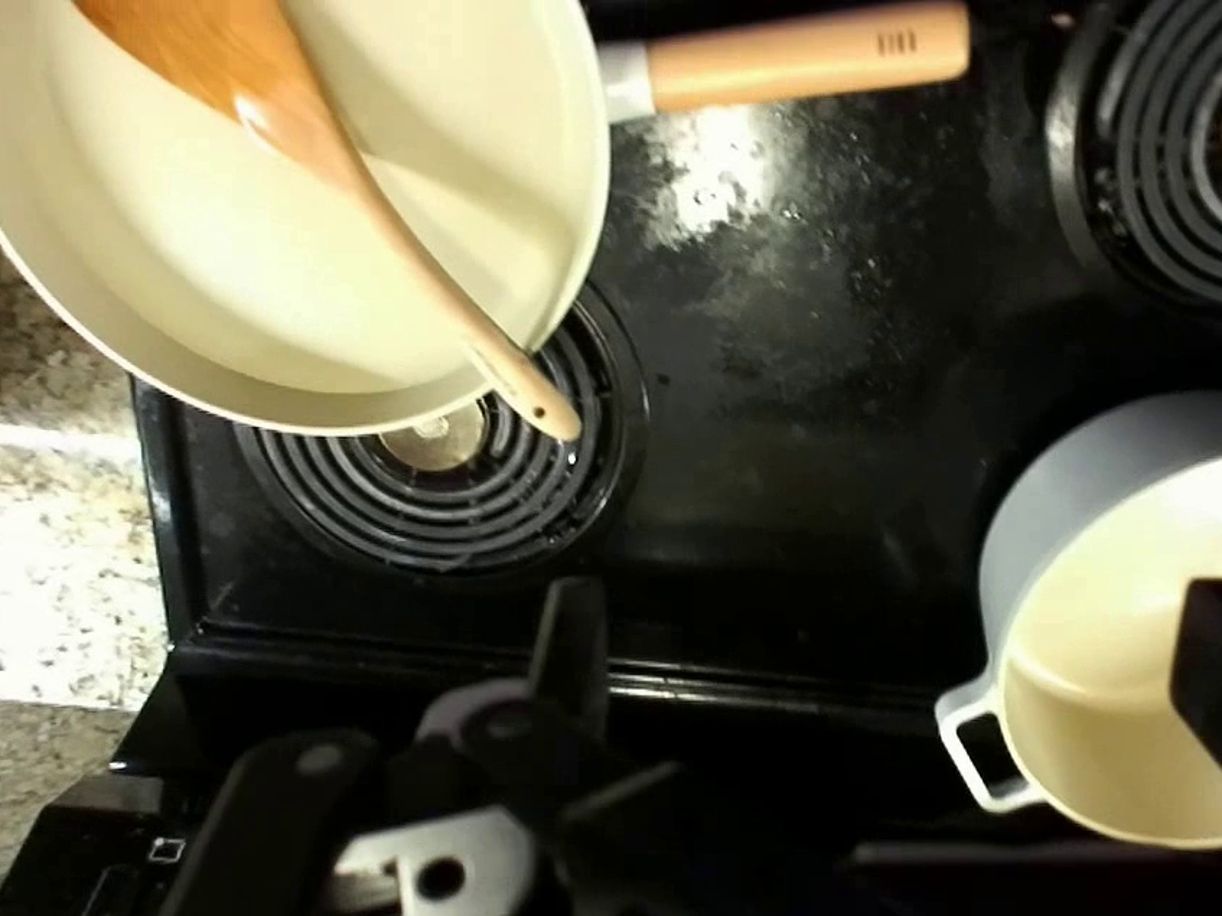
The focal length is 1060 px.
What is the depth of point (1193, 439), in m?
0.508
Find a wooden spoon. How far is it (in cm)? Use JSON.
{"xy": [215, 45], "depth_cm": 47.2}
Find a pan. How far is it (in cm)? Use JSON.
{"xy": [178, 240], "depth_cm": 52.9}
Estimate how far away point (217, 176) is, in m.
0.516
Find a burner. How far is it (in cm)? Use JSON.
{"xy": [459, 495], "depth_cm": 61.0}
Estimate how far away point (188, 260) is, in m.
0.534
